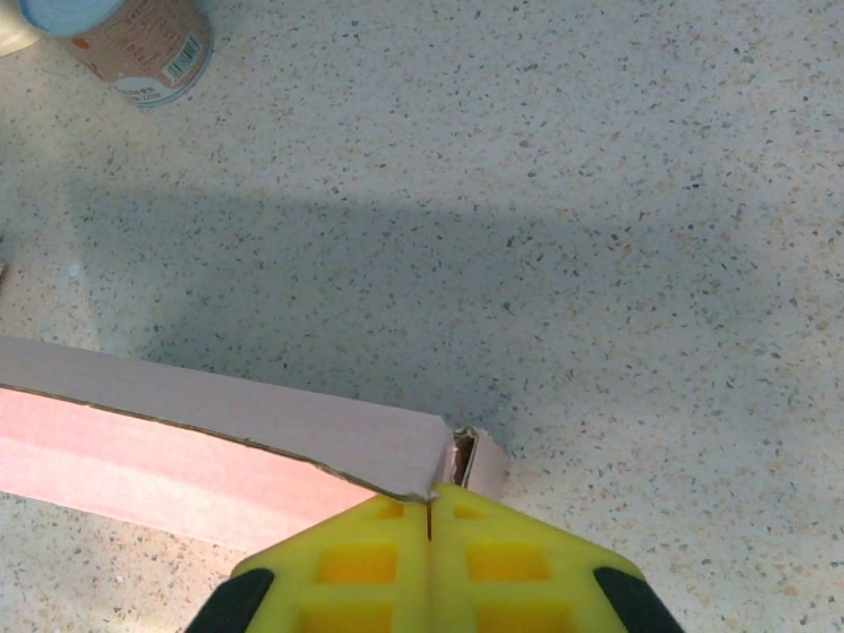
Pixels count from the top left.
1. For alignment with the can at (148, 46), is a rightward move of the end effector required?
no
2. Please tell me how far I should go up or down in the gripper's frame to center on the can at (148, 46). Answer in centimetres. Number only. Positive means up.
8.4
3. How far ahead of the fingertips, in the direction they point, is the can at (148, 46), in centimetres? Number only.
24.9
